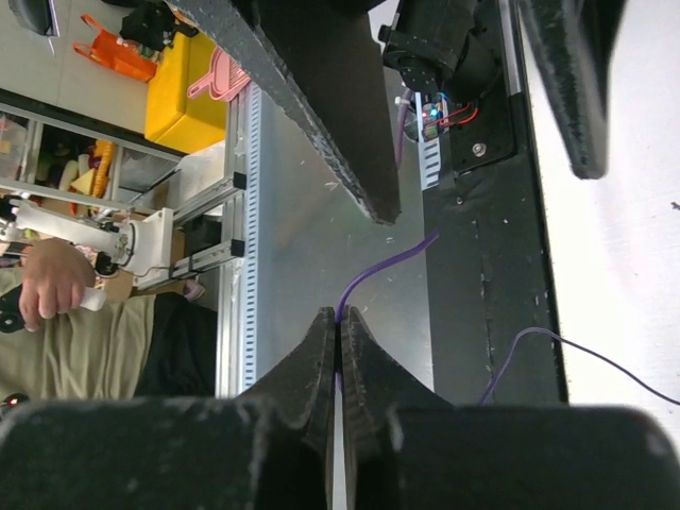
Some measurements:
Is the point at (x=172, y=152) more distant from the camera than 5.3 meters? True or false?
False
I need to know which of the point at (x=19, y=158) and the point at (x=185, y=158) is farther from the camera. Tell me briefly.
I think the point at (x=185, y=158).
How far back from the lens is the point at (x=54, y=173)? Roughly is fine. Tell me briefly.
2.4 meters, roughly.
Report the point-to-point distance between the point at (x=146, y=54) and the point at (x=172, y=152). Roughly is fine. Tell me briefly.
approx 0.5 meters
What's the camera depth reading for the point at (x=146, y=54)? Roughly is fine. Tell me briefly.
It's 2.4 meters away.
